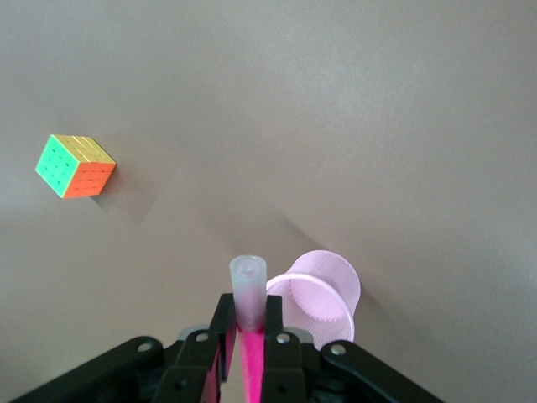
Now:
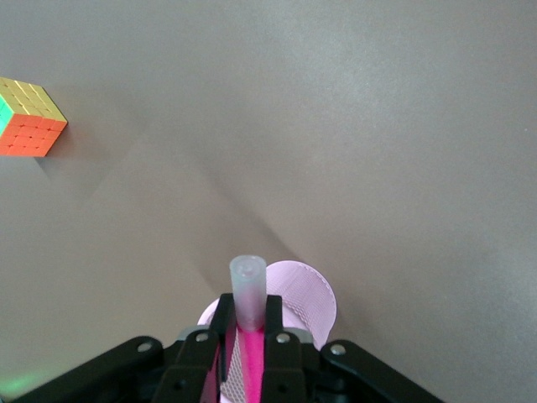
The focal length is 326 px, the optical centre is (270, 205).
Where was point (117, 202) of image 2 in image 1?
[166, 223]
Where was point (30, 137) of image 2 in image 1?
[90, 179]
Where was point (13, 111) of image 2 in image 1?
[79, 161]
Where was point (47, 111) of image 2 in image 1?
[100, 156]
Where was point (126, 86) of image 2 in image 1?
[162, 128]
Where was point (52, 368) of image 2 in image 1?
hidden
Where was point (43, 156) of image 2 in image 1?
[98, 194]
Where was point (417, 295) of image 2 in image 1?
[424, 264]
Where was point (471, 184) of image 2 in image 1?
[452, 168]
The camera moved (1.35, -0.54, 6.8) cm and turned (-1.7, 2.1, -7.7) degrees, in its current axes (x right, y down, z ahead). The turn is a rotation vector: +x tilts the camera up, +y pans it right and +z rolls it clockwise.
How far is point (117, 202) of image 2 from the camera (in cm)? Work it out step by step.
Same point in image 1: (166, 223)
Lens distortion: small
Corrected for the turn = (166, 223) rotated by (1.7, -2.1, 7.7) degrees = (152, 198)
Shift in x = 152 - 117 = 35 px
Pixels from centre = 152 - 270 = -118 px
Depth = (focal length * move right - pixels from centre * move ahead) / shift = (326 * 1.35 - (-118) * 6.8) / 35 = (440.1 - (-802.4)) / 35 = 1242.5 / 35 = 35.5 cm
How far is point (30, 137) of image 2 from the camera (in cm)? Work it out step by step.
Same point in image 1: (90, 179)
Lens distortion: small
Corrected for the turn = (90, 179) rotated by (1.7, -2.1, 7.7) degrees = (79, 143)
Shift in x = 79 - 30 = 49 px
Pixels from centre = 79 - 270 = -191 px
Depth = (focal length * move right - pixels from centre * move ahead) / shift = (326 * 1.35 - (-191) * 6.8) / 49 = (440.1 - (-1298.8)) / 49 = 1738.9 / 49 = 35.5 cm
